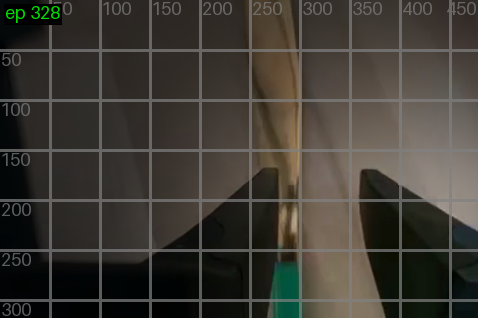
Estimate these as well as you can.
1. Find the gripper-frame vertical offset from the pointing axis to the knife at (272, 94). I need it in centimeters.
1.4 cm up.
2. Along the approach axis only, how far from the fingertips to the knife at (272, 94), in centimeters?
3.5 cm.
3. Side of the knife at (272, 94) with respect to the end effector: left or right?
Left.
